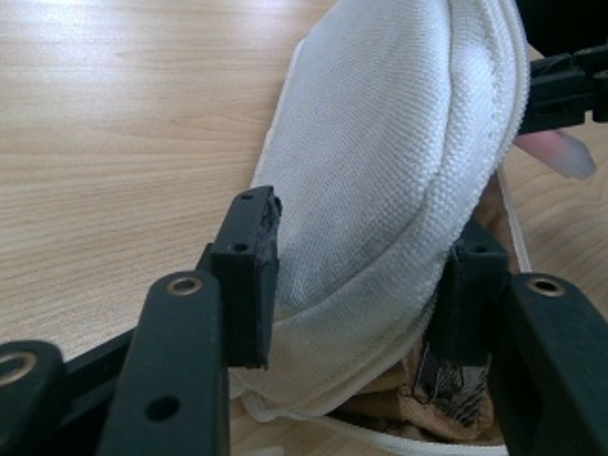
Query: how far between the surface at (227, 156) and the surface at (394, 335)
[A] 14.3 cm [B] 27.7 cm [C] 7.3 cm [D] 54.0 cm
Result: A
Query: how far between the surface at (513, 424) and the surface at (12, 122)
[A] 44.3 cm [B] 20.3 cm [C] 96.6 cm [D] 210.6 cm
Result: B
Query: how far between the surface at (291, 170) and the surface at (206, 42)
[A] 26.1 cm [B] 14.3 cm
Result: B
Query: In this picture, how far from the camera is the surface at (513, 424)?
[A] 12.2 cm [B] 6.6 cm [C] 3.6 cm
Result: B
